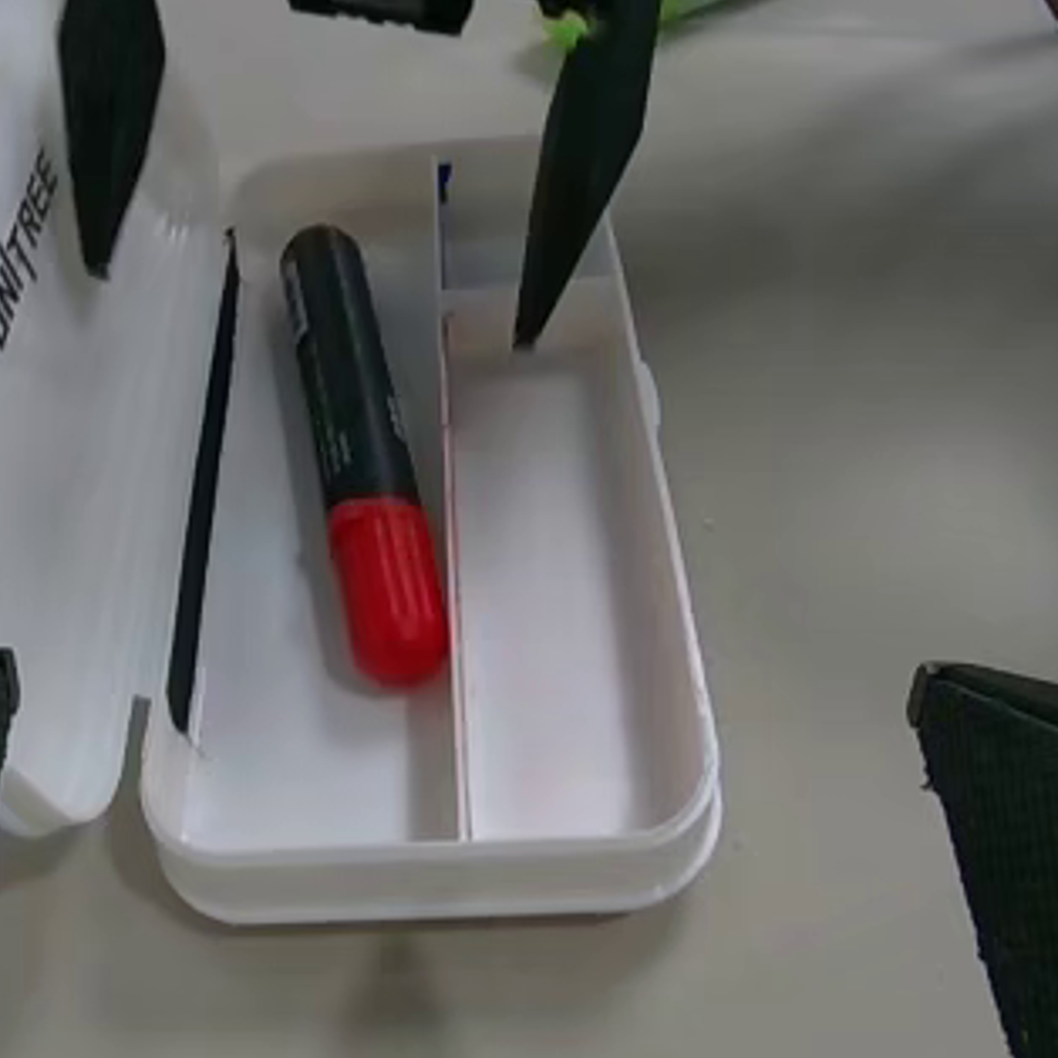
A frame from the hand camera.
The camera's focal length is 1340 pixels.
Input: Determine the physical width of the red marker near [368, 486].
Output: 1.6 centimetres
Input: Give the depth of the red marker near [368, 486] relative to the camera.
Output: 23.3 centimetres
